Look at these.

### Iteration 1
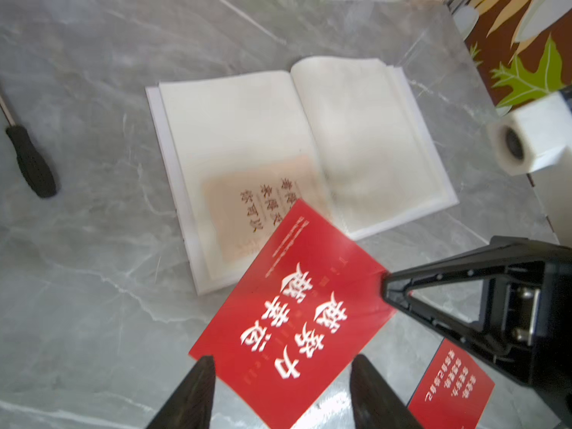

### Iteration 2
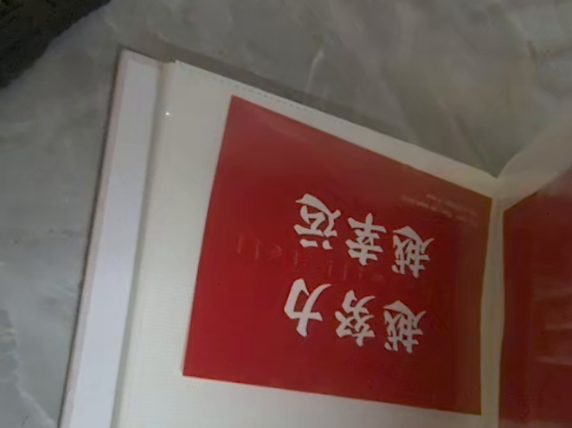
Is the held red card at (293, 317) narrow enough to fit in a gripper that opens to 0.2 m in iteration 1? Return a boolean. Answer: true
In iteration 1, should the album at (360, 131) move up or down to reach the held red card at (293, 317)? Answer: down
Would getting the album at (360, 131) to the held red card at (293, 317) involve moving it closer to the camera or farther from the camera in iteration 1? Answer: closer
